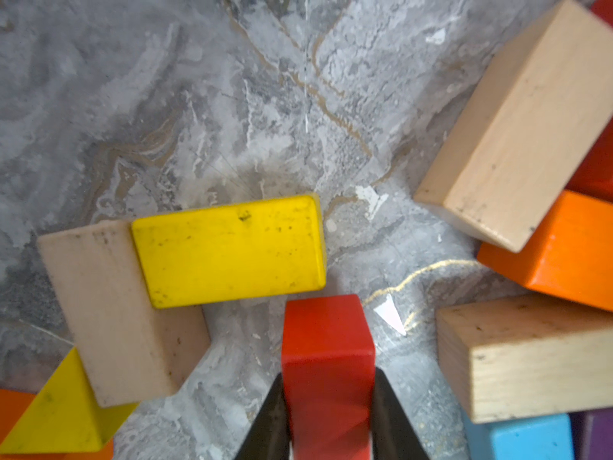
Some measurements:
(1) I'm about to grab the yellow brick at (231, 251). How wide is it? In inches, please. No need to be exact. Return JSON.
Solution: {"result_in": 1}
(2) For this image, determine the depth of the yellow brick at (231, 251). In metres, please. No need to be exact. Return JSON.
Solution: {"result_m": 0.08}
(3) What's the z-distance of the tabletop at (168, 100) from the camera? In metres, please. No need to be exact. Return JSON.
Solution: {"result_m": 0.10}
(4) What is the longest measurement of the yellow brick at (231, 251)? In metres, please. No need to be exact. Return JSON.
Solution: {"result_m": 0.06}
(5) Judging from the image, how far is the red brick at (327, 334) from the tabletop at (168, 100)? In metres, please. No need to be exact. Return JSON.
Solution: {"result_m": 0.10}
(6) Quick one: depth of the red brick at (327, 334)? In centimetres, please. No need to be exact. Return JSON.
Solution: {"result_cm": 8}
